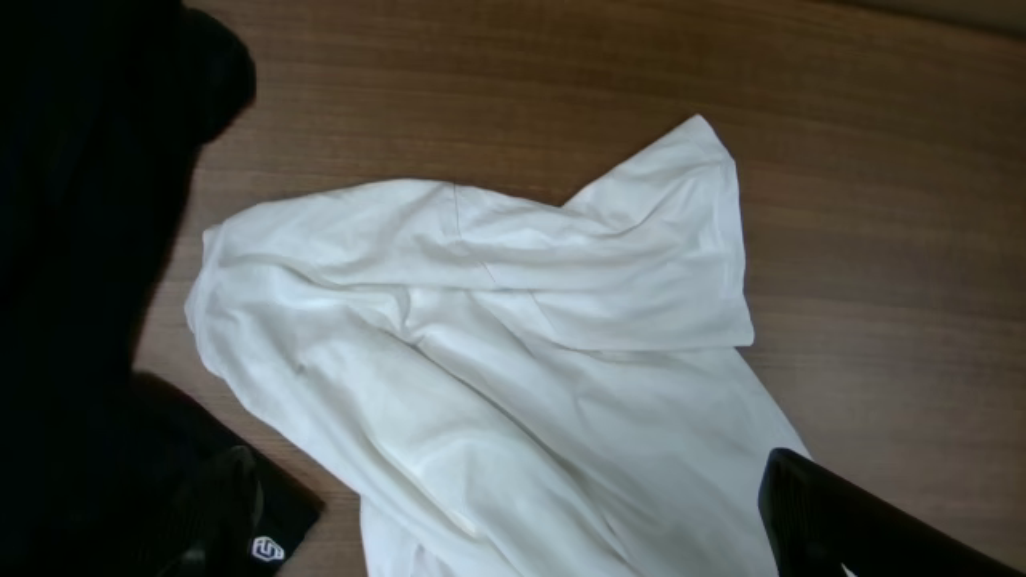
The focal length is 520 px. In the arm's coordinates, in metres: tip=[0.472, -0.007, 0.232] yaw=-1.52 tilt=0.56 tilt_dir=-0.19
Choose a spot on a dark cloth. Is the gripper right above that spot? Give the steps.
Dark cloth: pixel (130, 82)
Going straight down, the gripper lands at: (456, 375)
Error right in the picture ~ -0.191 m
Error up in the picture ~ 0.168 m
Picture right, in the arm's axes = (cos(yaw), sin(yaw)) = (cos(-1.52), sin(-1.52)) = (0.051, -0.999)
Picture up, in the arm's axes = (-sin(yaw), cos(yaw)) = (0.999, 0.051)
Move = error right * picture right + error up * picture up = -0.191 * (0.051, -0.999) + 0.168 * (0.999, 0.051) = (0.158, 0.199) m
New position = tip + move = (0.472, -0.007) + (0.158, 0.199) = (0.630, 0.192) m
Distance to move = sqrt(0.158**2 + 0.199**2) = 0.254 m
Lined up (within 0.02 m)? 0.254 >= 0.02, so no
